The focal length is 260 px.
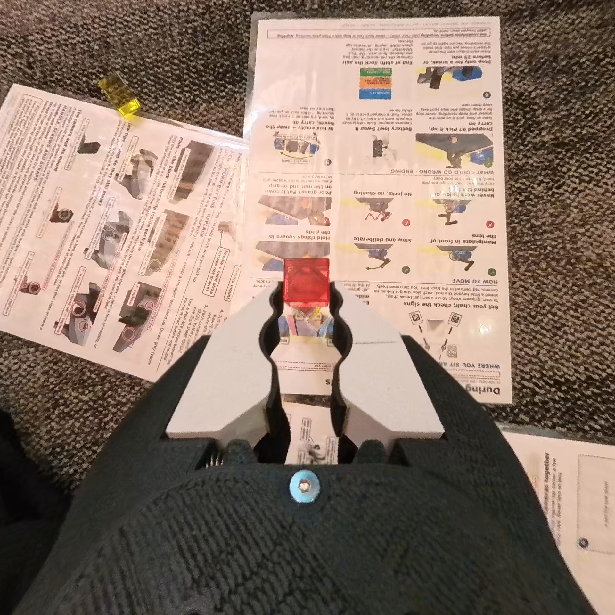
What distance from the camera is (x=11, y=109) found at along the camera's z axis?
0.313 metres

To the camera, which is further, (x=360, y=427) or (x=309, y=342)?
(x=309, y=342)

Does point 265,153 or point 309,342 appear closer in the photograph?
point 309,342

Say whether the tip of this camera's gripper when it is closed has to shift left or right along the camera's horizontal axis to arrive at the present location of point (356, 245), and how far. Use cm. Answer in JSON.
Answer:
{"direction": "right", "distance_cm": 5.4}

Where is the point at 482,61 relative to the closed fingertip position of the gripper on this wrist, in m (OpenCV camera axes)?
(0.200, -0.267, 0.141)

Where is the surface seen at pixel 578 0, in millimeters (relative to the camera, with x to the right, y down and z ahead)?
(312, -353, 297)

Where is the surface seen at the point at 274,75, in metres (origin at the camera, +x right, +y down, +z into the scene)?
(-0.039, -0.272, 0.303)

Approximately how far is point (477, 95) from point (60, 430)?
0.582 meters

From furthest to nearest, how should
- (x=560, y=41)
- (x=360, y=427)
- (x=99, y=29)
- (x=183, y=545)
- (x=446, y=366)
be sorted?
(x=99, y=29) > (x=560, y=41) > (x=446, y=366) > (x=360, y=427) > (x=183, y=545)

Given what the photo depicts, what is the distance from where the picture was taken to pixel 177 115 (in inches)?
11.96

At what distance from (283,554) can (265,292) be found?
0.336 ft

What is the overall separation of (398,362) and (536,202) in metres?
0.317

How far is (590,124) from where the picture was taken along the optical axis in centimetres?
28.2

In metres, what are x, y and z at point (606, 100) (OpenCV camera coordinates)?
(0.329, -0.228, 0.284)

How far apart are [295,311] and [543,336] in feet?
0.832

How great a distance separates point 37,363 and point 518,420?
505 millimetres

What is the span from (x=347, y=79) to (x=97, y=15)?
324 mm

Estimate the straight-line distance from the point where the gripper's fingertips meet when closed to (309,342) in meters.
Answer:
0.126

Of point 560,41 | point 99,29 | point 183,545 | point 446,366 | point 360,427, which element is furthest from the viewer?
point 99,29

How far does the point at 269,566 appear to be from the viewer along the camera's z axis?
4.1 cm

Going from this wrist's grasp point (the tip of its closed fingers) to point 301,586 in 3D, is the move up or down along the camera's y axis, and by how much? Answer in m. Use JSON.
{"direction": "down", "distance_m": 0.056}

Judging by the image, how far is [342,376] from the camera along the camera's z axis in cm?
7.9

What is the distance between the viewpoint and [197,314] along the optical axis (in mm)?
278

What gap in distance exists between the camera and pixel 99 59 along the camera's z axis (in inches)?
12.43

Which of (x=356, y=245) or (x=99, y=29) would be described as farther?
(x=99, y=29)

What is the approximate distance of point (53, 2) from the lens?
0.326m

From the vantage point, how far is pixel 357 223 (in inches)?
11.10
